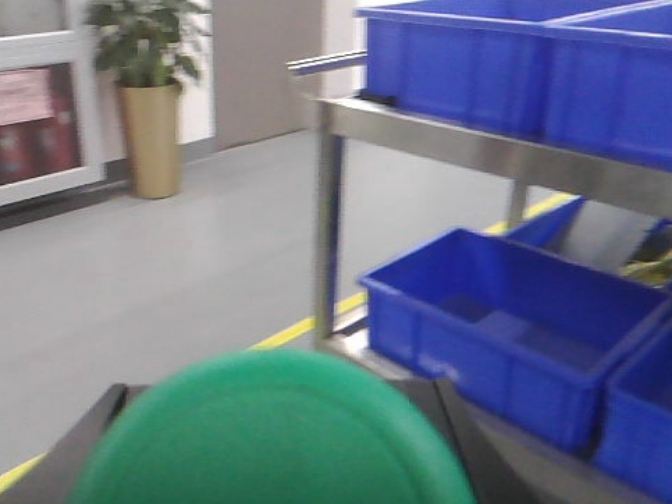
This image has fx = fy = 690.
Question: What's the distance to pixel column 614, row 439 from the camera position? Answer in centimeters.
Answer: 107.8

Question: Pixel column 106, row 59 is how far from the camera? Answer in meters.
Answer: 2.987

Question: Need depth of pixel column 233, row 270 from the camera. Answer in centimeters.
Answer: 263.9

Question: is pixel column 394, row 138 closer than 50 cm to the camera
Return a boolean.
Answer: false

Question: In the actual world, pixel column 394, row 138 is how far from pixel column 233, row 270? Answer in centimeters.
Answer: 160.6

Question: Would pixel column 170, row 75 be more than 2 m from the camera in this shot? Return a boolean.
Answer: true

